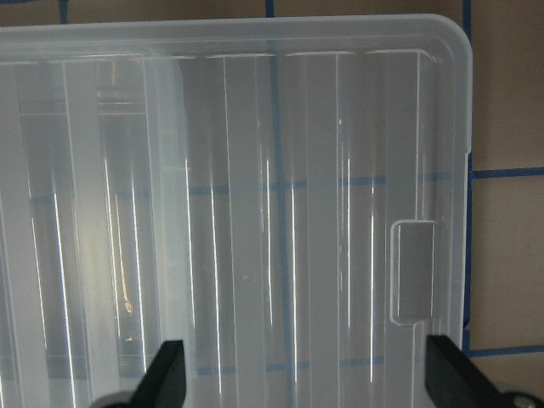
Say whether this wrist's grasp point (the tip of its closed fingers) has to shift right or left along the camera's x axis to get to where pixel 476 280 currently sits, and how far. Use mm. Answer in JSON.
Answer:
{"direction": "right", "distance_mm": 252}

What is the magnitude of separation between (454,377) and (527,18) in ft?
1.684

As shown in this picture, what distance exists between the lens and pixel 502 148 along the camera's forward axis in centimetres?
49.4

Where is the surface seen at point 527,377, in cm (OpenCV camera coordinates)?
(34.6, 23.7, 53.5)

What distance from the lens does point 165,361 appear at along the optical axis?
0.425 ft

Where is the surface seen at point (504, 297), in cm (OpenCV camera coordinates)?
(30.4, 12.3, 51.9)

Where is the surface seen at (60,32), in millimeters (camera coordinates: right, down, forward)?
(-160, -129, 296)

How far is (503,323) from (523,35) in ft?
1.204

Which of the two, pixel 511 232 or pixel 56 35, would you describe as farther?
pixel 511 232

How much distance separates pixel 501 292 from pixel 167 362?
0.517m

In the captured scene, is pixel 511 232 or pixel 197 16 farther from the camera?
pixel 511 232

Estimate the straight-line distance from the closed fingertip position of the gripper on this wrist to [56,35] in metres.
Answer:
0.290

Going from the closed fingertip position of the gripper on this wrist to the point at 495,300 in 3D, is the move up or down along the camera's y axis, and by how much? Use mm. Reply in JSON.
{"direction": "down", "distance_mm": 69}

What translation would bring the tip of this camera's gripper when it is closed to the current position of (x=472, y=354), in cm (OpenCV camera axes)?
(25.4, 14.4, 36.8)

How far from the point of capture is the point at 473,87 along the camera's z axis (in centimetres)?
48.3

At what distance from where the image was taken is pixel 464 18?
47.2cm

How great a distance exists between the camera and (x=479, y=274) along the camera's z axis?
20.23 inches

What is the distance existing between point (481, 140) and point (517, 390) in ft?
1.129

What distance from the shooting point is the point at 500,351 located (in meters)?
0.529

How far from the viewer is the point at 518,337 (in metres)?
0.526

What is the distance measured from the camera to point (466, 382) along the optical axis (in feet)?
0.379

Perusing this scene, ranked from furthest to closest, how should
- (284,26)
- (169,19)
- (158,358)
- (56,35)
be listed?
1. (169,19)
2. (284,26)
3. (56,35)
4. (158,358)

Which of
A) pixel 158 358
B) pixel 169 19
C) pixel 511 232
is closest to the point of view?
pixel 158 358

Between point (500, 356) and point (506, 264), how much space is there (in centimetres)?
12.7

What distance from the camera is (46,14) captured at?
0.463 m

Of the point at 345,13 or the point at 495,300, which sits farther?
the point at 495,300

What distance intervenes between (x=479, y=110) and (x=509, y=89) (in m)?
0.044
